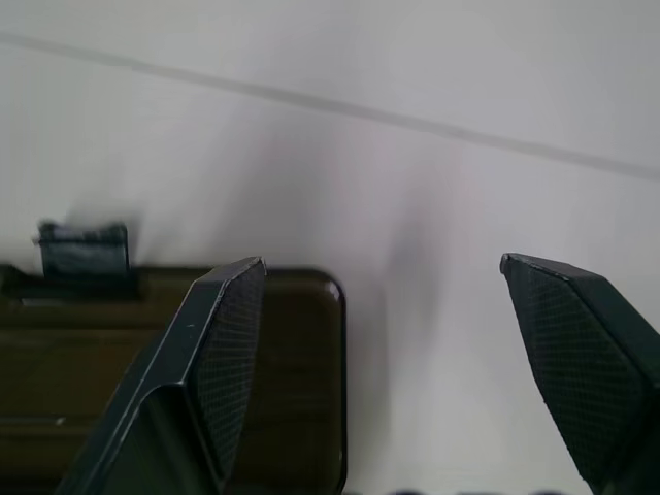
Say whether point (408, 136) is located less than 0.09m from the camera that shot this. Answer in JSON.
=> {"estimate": false}
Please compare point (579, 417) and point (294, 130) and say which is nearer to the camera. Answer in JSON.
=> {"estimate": "point (579, 417)"}
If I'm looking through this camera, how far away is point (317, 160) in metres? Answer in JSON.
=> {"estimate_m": 0.188}
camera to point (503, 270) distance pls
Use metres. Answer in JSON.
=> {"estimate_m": 0.102}
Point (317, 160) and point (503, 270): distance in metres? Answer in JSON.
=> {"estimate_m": 0.109}
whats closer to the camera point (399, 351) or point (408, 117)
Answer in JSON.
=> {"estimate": "point (399, 351)"}
